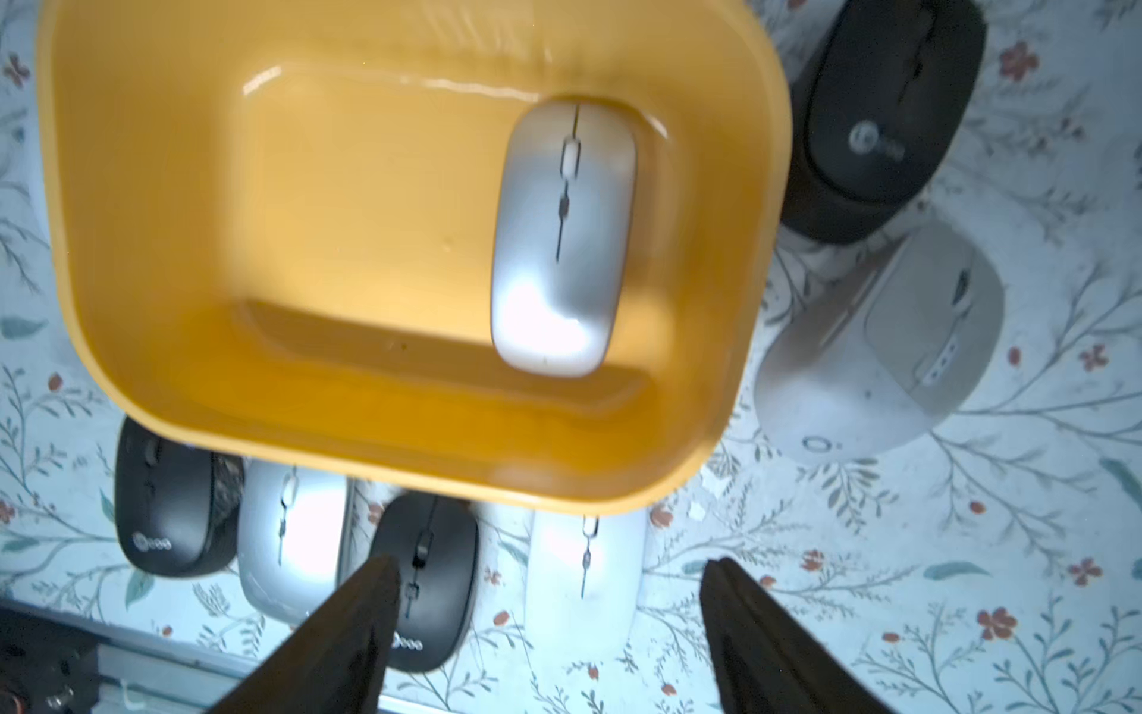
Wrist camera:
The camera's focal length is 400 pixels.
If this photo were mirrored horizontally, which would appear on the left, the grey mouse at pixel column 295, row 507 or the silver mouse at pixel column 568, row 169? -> the silver mouse
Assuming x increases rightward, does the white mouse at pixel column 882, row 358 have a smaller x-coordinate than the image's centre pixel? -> no
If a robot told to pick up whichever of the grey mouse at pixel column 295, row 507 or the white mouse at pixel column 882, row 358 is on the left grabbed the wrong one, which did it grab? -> the white mouse
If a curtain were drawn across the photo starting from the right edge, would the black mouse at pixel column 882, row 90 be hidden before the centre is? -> yes
